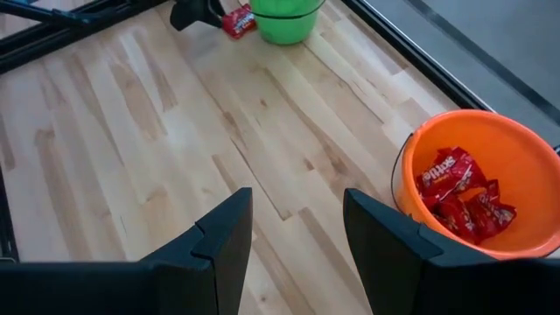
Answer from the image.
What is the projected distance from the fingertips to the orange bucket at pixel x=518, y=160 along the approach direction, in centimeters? 21.3 centimeters
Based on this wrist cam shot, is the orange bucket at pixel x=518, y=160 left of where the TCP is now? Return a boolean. false
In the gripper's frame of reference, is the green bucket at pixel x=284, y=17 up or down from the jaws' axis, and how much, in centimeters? up: 10.6 centimeters
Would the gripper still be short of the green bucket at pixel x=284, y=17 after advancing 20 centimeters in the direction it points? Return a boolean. true
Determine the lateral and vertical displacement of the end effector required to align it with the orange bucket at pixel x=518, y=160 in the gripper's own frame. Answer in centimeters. right: 27.0 centimeters and down: 6.6 centimeters
